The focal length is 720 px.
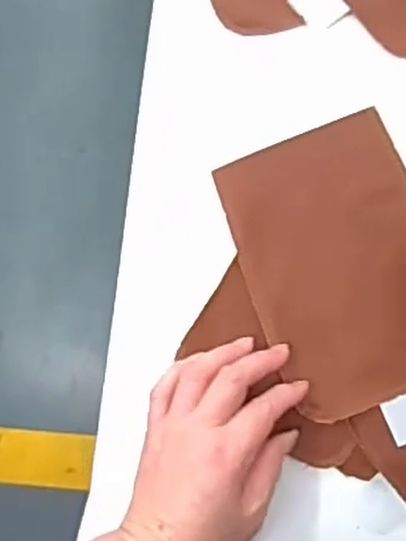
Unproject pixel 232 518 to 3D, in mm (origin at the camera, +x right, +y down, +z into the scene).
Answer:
(18, 143, 413)

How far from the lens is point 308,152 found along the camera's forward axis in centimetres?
49.8

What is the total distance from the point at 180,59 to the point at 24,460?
1009mm

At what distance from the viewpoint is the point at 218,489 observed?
418 mm

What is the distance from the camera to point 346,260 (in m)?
0.486

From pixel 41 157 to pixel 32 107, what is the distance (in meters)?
0.147

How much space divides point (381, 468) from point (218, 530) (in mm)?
132

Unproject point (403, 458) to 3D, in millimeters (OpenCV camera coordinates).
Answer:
(136, 128, 473)

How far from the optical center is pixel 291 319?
0.486 metres

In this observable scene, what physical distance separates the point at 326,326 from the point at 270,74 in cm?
18.1

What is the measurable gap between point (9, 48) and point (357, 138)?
5.575 feet

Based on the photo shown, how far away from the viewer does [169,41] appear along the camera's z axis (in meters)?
0.515

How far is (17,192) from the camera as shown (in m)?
2.058

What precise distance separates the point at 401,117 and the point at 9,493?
113.3 cm

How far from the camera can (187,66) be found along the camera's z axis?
1.683ft

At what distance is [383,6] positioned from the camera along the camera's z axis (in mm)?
497

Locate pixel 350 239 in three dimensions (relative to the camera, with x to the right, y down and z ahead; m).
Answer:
(0.102, -0.021, 0.486)

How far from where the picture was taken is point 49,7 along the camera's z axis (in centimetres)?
202.3
